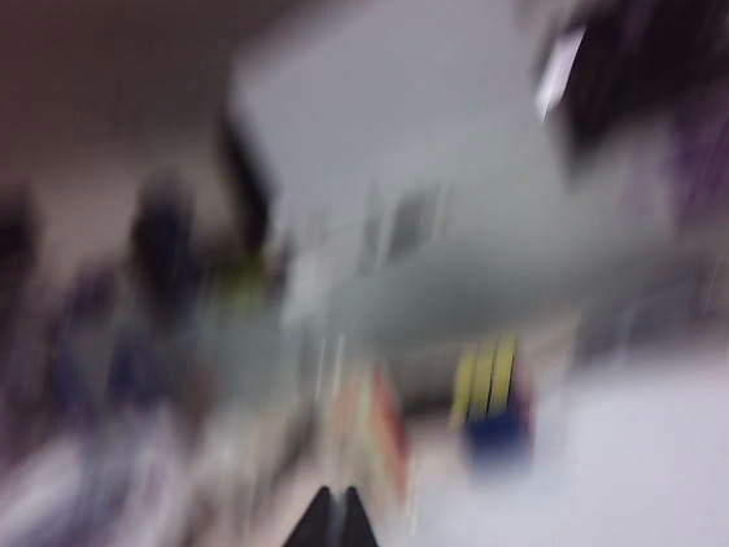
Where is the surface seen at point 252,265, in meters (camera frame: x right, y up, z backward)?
(-0.221, 0.017, -1.173)

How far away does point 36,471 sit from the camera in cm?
81.7

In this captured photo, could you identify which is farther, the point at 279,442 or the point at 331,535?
the point at 279,442

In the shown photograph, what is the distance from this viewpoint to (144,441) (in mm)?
741

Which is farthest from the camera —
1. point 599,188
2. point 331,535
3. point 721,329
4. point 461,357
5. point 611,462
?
point 461,357

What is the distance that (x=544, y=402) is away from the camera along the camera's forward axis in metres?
0.568

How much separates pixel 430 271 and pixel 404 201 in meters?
0.196

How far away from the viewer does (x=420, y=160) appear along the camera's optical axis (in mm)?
849

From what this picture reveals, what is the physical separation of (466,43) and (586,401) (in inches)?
18.49

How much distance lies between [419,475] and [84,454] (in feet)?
1.562

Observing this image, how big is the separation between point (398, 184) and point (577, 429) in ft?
1.601

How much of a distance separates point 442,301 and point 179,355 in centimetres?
44.7

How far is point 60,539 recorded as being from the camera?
633mm

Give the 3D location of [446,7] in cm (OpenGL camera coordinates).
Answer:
(10.5, 33.9, -74.4)

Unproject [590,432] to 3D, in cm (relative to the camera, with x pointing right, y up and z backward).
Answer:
(19.0, -13.4, -49.2)

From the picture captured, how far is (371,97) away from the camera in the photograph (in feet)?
2.822

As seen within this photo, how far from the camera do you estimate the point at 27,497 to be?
2.387 ft

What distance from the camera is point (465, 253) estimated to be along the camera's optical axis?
0.700 metres

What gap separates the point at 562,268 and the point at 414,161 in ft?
0.967

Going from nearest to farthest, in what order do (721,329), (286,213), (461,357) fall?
(721,329)
(461,357)
(286,213)

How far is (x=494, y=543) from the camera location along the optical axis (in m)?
0.425

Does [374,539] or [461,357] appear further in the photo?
[461,357]

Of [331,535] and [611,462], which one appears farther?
[611,462]
